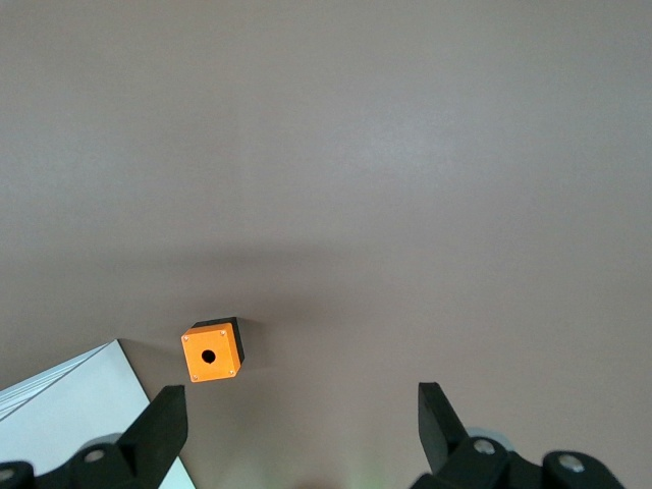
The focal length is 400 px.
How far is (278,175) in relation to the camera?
0.626 m

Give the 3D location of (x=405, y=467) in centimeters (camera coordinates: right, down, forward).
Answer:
(13.9, 39.5, 70.0)

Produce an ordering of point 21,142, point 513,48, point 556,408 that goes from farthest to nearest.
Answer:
point 556,408 > point 21,142 > point 513,48

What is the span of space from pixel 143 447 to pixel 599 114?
721 mm

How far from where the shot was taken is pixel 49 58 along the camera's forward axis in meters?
0.607

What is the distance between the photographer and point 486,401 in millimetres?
675

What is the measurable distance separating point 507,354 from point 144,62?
29.59 inches

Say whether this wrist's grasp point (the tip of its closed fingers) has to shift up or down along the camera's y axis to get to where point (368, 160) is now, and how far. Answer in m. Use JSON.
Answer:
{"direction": "up", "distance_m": 0.194}

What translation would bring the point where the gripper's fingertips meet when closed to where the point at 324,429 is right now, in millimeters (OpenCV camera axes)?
(4, 264, 529)

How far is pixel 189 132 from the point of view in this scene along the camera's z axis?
0.619 metres

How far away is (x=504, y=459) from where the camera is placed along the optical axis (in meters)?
0.100

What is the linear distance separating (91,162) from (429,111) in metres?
0.543

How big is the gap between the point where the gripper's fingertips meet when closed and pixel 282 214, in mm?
488

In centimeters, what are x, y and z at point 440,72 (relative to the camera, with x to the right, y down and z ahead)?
(17.0, -26.3, 59.4)

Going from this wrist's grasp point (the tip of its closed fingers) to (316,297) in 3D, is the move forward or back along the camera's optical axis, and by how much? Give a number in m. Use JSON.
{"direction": "forward", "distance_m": 0.492}

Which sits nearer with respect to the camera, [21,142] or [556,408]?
[21,142]

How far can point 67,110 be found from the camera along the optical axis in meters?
0.619

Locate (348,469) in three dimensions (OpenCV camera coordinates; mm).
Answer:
(37, 401, 704)

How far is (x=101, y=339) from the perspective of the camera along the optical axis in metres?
0.677

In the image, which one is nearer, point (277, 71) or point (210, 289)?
point (277, 71)

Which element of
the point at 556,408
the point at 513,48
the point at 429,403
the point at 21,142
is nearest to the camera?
the point at 429,403

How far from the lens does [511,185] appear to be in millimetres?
617

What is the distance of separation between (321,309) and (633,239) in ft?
1.683

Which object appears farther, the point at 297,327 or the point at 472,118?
the point at 297,327

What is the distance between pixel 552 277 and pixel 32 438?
0.751 metres

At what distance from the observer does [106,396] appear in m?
0.588

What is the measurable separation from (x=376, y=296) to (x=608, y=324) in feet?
1.273
